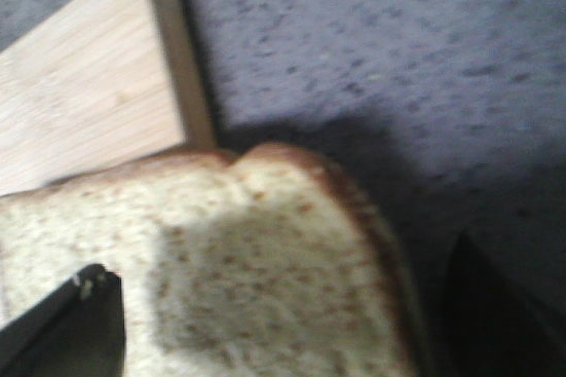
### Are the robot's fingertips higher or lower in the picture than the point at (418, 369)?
higher

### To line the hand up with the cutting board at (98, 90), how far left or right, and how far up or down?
6.4 cm left, 3.0 cm up

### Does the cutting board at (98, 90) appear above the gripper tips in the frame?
yes

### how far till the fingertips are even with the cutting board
7.8 cm

